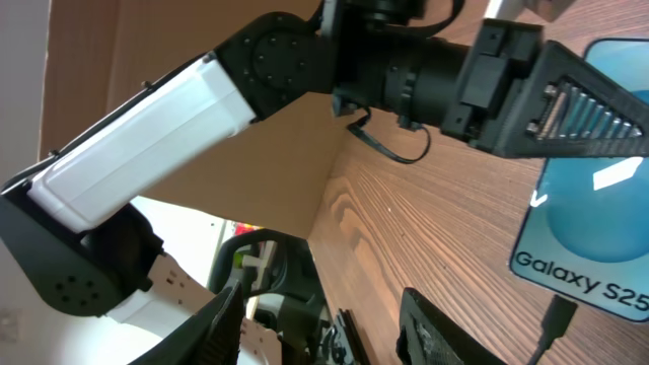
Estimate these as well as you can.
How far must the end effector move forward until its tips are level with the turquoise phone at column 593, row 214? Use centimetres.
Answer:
Roughly 8.7 centimeters.
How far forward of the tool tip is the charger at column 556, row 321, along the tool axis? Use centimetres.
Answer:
Roughly 8.7 centimeters.
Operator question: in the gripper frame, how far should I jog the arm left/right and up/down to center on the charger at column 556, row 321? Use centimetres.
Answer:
15.5 centimeters right, 10.3 centimeters down.
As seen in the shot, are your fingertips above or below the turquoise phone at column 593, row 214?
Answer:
Below.
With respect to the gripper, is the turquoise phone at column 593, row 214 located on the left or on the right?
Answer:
Right.
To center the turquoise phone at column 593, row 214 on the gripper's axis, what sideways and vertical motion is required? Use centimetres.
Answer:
15.1 centimeters right, 2.1 centimeters down.
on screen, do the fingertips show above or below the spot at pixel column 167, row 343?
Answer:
Above.
